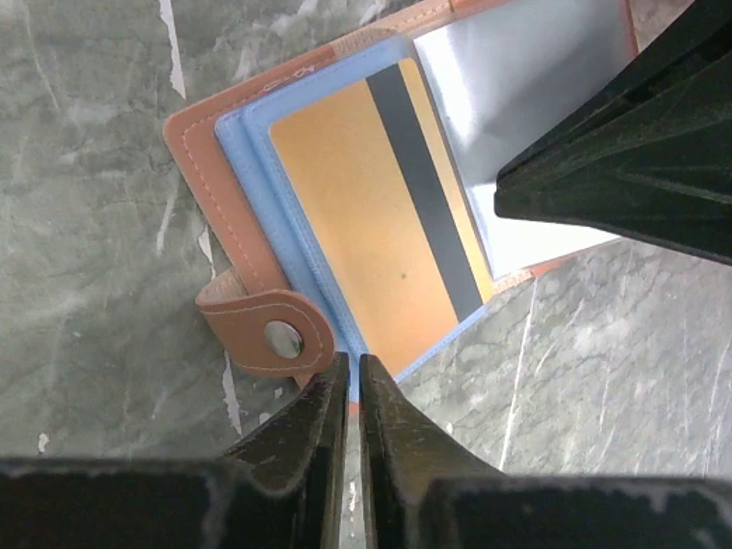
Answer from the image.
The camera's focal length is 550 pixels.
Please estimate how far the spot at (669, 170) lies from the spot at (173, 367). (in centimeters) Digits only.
14
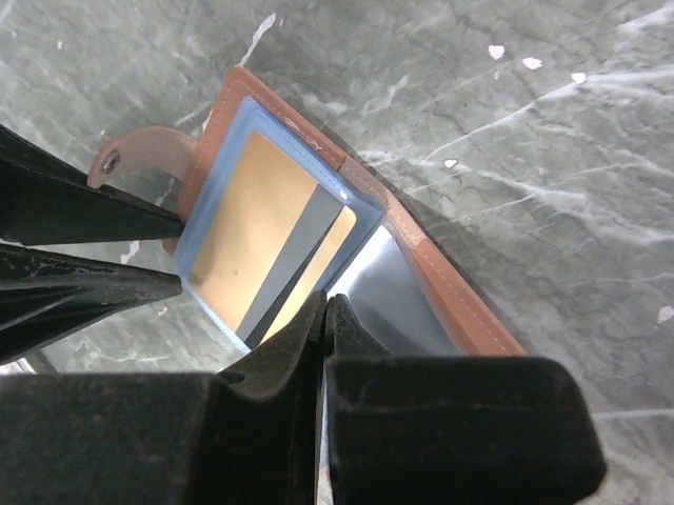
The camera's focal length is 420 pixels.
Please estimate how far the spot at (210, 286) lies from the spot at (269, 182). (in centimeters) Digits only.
6
